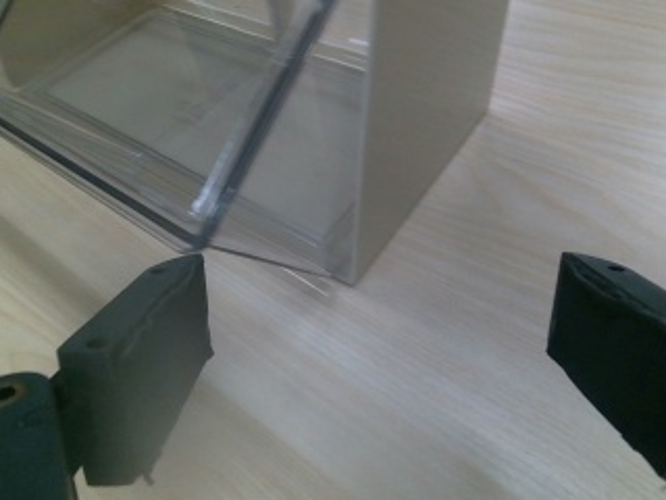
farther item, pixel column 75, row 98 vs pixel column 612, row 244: Pixel column 75, row 98
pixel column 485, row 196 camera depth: 20.3 cm
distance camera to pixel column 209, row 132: 25.0 cm
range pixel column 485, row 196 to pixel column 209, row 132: 15.1 cm
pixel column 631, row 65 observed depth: 24.3 cm
